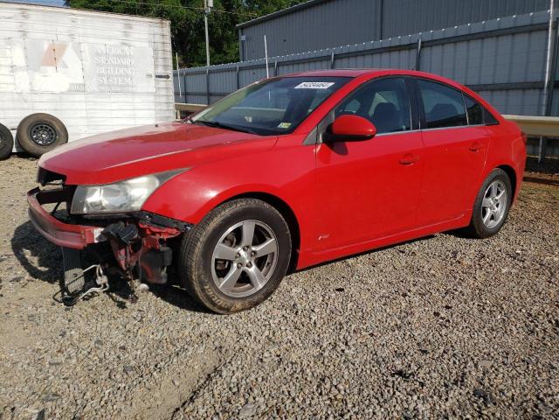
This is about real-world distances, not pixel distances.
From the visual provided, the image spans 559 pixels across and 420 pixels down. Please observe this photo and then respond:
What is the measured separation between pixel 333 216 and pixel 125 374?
1775 millimetres

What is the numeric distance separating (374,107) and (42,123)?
316 inches

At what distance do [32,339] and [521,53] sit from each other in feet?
30.7

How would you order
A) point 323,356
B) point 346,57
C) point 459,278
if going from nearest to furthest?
point 323,356 < point 459,278 < point 346,57

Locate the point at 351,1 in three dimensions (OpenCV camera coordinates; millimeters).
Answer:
(3069, -8873, 21219)

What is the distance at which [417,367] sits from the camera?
2.77 meters

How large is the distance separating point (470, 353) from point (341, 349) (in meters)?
0.75

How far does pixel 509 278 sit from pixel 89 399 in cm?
326

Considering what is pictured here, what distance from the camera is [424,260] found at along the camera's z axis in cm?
445

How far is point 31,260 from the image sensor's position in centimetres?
430

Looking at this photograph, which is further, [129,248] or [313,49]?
[313,49]

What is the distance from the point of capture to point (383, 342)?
304 cm

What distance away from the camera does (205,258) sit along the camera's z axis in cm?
311

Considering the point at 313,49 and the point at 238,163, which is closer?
the point at 238,163

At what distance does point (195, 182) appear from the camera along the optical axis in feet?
10.0

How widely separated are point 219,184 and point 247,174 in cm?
21

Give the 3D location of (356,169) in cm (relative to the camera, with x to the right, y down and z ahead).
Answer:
(57, -30, 370)

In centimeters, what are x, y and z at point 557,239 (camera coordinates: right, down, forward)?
(285, 30, 511)

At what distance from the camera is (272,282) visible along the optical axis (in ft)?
11.4

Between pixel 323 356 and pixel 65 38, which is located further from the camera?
pixel 65 38

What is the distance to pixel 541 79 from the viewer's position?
9008 millimetres

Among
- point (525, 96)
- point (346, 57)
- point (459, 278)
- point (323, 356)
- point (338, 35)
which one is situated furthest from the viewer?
point (338, 35)

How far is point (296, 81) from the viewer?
13.9 feet
